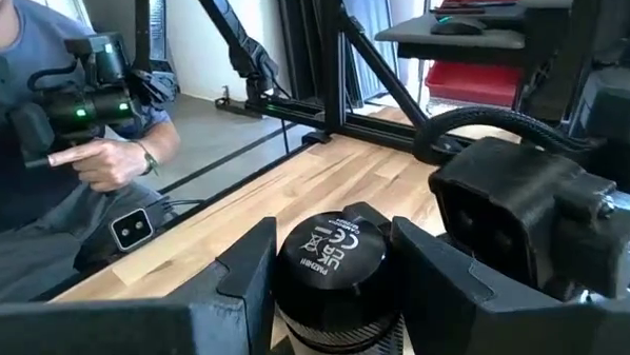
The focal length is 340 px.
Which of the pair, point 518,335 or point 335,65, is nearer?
point 518,335

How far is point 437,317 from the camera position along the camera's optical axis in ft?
0.250

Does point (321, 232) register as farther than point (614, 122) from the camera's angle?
No

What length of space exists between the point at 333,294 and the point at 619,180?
0.551ft

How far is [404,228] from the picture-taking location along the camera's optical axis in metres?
0.096

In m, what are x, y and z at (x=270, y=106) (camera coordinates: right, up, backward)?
(-0.094, 0.147, -0.705)

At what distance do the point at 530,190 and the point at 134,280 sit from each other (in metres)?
0.391

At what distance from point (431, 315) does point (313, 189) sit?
45.8 cm

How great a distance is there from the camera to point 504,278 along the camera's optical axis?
67 mm

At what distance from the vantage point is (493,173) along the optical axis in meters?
0.143

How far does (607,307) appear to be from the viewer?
0.039m

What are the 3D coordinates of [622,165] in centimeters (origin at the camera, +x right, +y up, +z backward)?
(14.7, 0.6, -16.4)

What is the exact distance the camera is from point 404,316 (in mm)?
96

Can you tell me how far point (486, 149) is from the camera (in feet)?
0.507

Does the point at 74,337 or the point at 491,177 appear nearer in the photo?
the point at 74,337

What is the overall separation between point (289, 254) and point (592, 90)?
0.573ft

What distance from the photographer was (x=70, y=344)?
35 mm

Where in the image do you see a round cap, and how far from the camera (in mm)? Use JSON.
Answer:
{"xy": [332, 255], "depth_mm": 90}
